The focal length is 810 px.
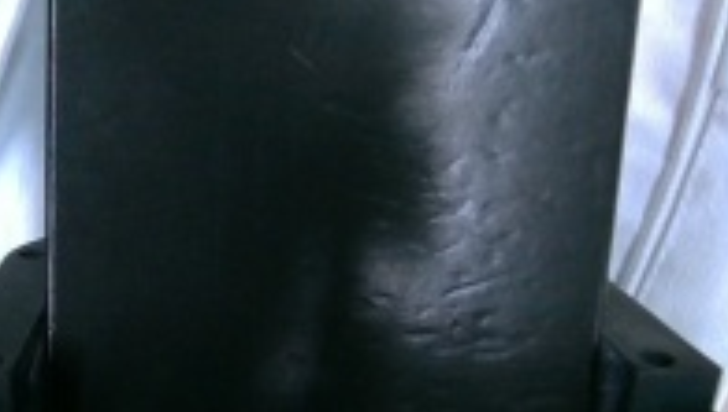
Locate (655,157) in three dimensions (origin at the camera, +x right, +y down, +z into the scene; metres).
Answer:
(0.072, -0.011, 0.219)

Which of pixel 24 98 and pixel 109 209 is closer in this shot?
pixel 109 209

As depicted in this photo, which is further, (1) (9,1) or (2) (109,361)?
(1) (9,1)

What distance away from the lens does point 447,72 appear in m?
0.083

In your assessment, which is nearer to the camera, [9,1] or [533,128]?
[533,128]

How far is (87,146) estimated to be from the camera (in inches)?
3.13

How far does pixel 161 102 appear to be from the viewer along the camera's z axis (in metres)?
0.080

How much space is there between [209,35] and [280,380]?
0.035 metres

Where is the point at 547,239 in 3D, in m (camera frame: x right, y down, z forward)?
(0.018, 0.004, 0.087)

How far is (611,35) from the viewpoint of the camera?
0.089 meters

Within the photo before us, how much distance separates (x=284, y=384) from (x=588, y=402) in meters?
0.033

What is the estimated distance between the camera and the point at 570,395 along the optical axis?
0.088m

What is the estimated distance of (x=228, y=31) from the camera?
8.0cm

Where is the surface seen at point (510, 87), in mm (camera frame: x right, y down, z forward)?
(14, -12, 85)

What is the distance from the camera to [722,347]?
20.2cm

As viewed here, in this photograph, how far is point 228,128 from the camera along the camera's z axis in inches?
3.17

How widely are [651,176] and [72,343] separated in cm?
17.4

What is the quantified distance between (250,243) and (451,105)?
0.079 ft

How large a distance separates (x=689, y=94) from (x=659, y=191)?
0.024 m

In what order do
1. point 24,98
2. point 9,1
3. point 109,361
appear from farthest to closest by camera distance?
point 24,98, point 9,1, point 109,361

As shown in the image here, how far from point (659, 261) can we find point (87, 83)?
0.171 m

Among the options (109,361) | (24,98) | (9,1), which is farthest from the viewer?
(24,98)

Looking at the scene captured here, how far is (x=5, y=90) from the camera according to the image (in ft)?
0.621
